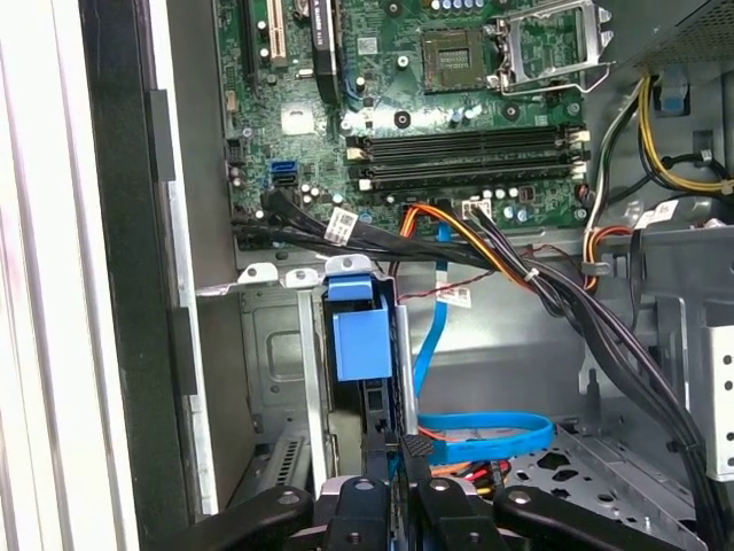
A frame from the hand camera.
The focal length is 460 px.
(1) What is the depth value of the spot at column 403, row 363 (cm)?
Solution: 18.5 centimetres
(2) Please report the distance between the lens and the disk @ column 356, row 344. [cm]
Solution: 17.3 centimetres
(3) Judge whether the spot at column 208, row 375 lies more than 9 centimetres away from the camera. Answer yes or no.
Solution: yes
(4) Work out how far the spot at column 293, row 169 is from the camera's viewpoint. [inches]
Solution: 11.9 inches
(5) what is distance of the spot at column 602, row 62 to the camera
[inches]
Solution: 11.3 inches
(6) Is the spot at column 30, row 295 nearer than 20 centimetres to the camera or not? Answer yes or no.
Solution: yes
